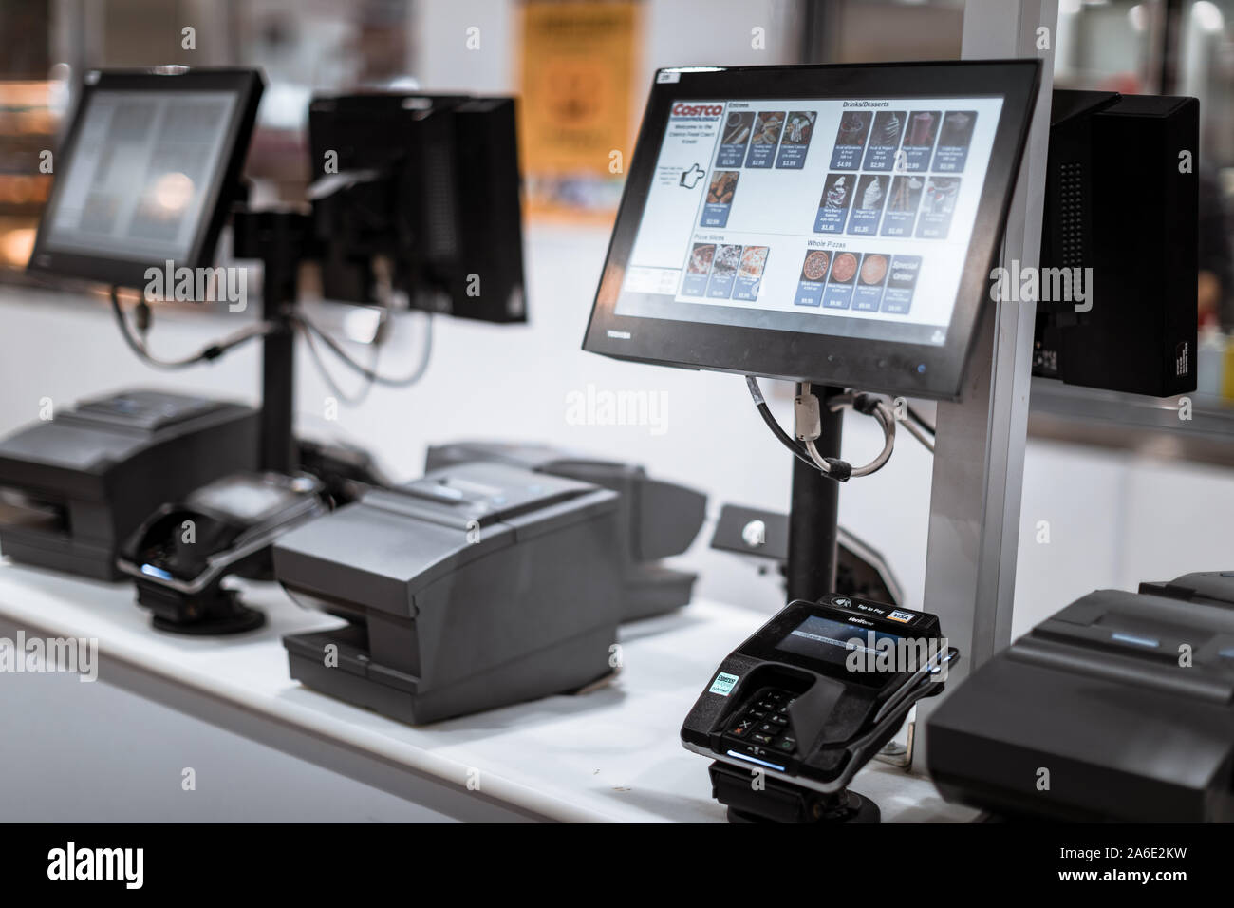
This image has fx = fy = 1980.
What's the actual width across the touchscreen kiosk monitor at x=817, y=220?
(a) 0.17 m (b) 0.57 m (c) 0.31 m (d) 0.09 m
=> c
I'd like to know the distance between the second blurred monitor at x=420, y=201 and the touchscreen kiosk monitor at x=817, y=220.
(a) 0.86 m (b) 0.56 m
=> b
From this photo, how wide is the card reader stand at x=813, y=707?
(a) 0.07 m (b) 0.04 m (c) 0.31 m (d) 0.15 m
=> d
